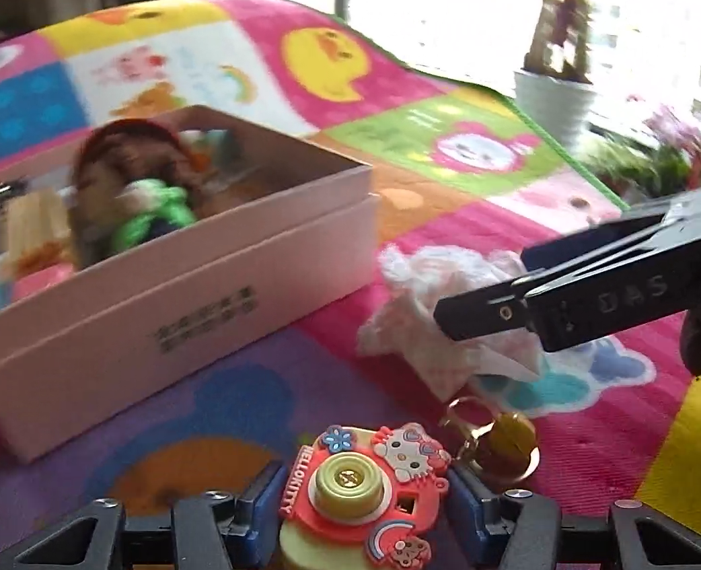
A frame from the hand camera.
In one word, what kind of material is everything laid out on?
Fabric
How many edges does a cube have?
A cube has 12 edges.
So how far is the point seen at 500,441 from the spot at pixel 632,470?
2.5 inches
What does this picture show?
A robot gripper holds a red and pale yellow Hello Kitty camera-shaped trinket over a colourful cloth, near an open pink box and a crumpled tissue.
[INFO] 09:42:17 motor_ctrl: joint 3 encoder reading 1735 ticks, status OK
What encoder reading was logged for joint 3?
1735 ticks
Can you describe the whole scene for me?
A bright, cartoon-patterned cloth is spread out with an open pink box of small items on the left and a crumpled white tissue near the middle. At the bottom, dark gripper jaws are on either side of a Hello Kitty trinket with a metal ring, and another black robot arm or gripper reaches in from the right. Plants stand in the bright light at the back.
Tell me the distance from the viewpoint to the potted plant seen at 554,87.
55.8 inches
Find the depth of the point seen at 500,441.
6.7 inches
